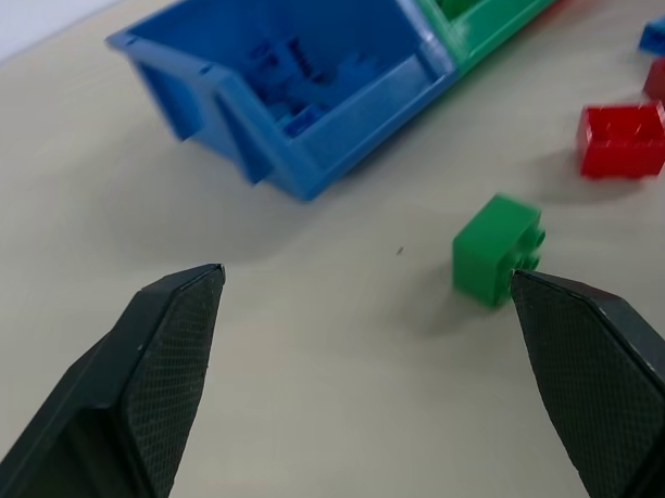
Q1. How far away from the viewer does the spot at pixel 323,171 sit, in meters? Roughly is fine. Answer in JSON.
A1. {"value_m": 0.21}

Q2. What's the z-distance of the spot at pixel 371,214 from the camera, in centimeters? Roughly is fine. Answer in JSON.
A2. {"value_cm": 22}

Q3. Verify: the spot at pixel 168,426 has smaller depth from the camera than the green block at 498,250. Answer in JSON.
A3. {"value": true}

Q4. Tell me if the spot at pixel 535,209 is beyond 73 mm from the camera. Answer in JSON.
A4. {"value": true}

